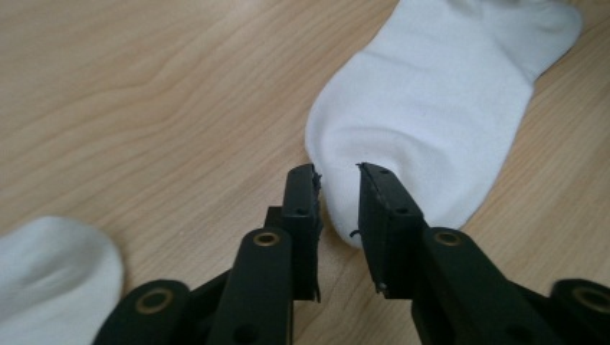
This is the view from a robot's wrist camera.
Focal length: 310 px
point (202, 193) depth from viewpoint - 12.5 centimetres
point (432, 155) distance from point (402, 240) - 6.8 centimetres
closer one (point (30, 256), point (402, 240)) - Point (402, 240)
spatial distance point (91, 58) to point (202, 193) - 9.6 centimetres
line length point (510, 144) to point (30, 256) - 17.9 centimetres
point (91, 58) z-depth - 15.4 centimetres
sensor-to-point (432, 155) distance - 12.8 centimetres
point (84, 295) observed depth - 10.1 centimetres
